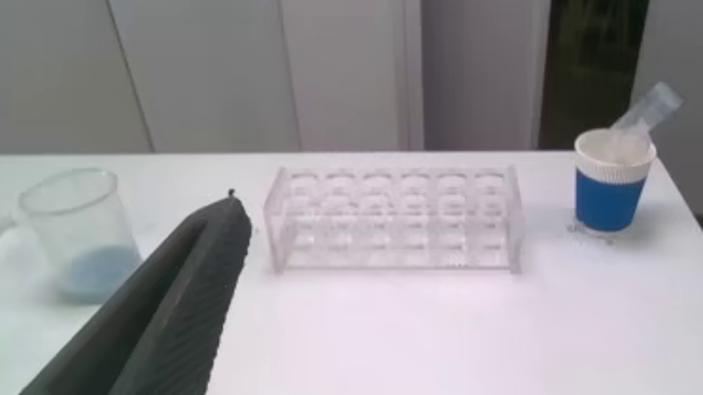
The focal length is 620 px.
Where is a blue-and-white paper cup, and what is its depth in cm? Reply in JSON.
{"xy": [609, 180], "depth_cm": 58.4}
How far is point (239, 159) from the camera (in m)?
0.783
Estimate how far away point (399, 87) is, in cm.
121.7
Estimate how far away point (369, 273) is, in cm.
58.9
